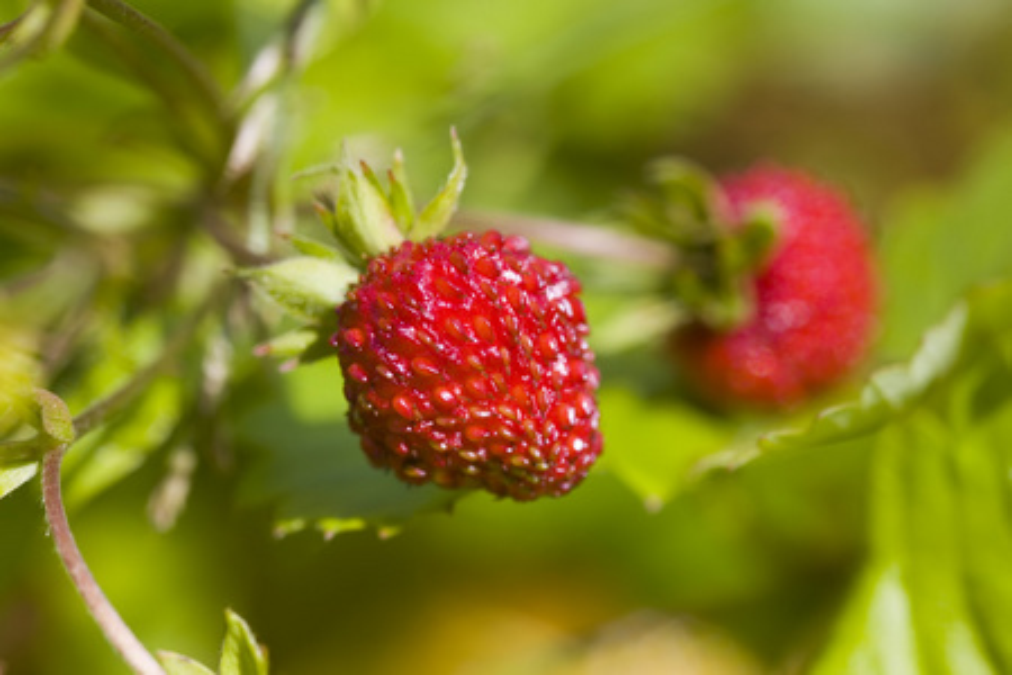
Quick one: depth of the strawberry calyx @ (347,248), in inches? 3.9
Edge to edge, how wide is the red strawberry @ (471,367), in inches? 0.5
What is the length of the strawberry calyx @ (347,248) at its widest or tallest, whichever is longer, in inches? 0.6
How far is the red strawberry @ (471,367) from where the picture was taken, in inches? 3.7
